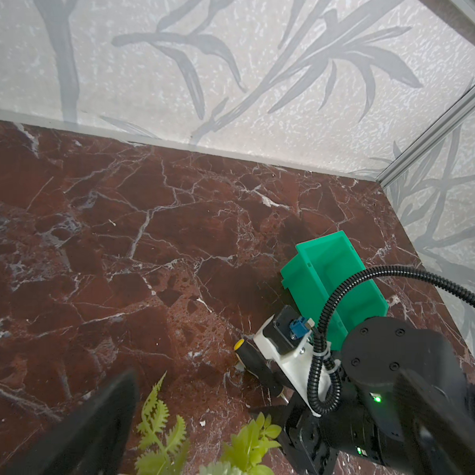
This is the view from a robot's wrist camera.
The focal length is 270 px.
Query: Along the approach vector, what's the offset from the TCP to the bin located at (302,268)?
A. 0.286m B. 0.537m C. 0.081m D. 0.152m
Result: A
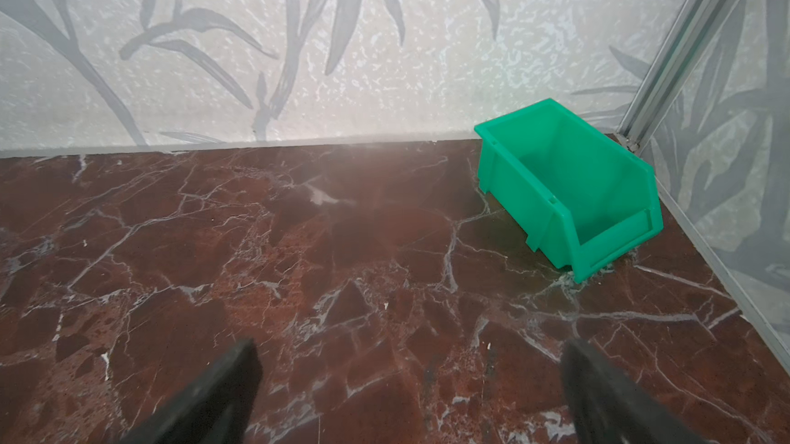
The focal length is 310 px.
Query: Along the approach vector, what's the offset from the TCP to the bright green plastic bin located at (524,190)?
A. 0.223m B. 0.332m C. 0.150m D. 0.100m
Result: A
